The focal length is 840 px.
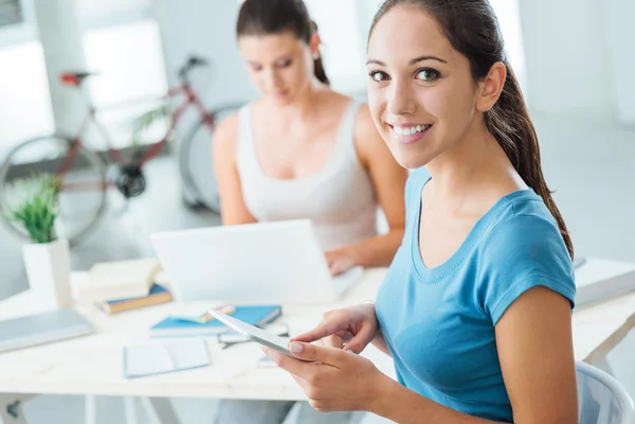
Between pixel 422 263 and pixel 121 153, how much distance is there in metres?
5.20

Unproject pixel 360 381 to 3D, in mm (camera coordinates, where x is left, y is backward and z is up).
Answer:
(-55, -1086, -217)

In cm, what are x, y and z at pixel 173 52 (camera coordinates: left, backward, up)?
(102, -598, 113)

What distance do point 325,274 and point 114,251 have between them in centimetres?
376

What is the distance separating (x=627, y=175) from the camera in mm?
5188

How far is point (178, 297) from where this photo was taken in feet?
6.23

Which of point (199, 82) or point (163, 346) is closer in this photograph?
point (163, 346)

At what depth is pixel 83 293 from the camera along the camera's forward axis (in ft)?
6.35

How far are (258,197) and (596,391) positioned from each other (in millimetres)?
1301

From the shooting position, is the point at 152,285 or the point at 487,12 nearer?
the point at 487,12

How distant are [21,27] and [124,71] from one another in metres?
0.86

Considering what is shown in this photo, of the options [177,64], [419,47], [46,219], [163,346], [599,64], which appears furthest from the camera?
[599,64]

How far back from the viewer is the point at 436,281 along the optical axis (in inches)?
46.1

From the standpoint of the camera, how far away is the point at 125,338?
5.65 ft

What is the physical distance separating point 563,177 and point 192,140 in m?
2.54

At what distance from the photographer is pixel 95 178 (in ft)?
18.7

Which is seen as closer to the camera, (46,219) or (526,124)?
(526,124)

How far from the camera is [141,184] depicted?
578cm

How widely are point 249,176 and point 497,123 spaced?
45.6 inches

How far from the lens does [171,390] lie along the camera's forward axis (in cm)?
146

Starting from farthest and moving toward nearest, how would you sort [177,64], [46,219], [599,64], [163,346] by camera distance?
[599,64] → [177,64] → [46,219] → [163,346]

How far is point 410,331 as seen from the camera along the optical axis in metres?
1.20

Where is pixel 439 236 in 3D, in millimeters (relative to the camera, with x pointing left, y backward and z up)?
(-179, -1232, -36)
